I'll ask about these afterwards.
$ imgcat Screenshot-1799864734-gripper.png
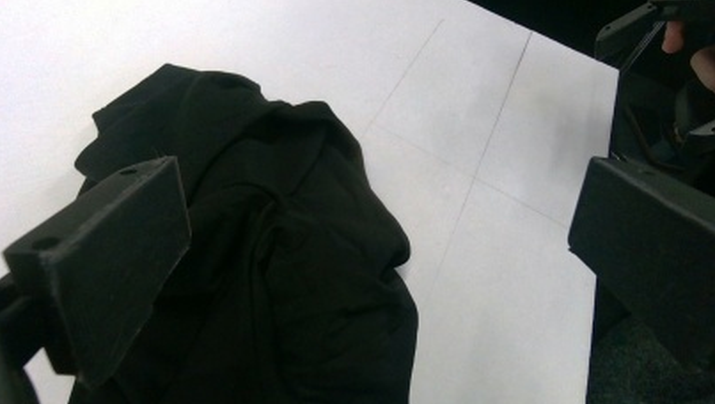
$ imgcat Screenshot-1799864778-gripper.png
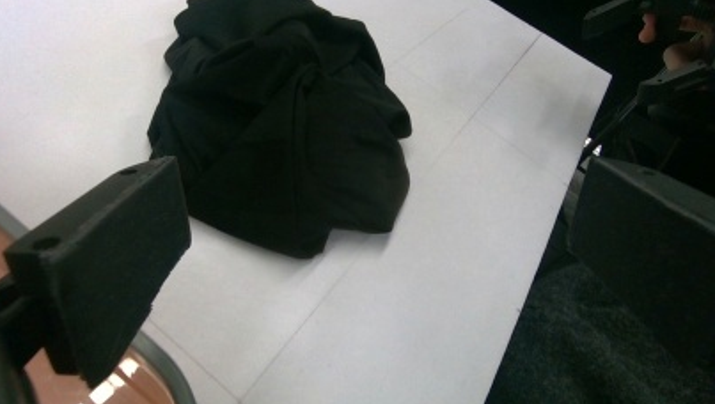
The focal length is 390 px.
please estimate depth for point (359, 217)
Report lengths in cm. 23.4
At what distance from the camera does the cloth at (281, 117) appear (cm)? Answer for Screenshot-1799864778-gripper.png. 21.8
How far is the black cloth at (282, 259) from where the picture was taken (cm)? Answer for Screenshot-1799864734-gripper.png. 18.0
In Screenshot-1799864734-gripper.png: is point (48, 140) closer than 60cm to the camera Yes
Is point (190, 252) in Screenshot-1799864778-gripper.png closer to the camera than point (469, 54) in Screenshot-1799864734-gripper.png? Yes
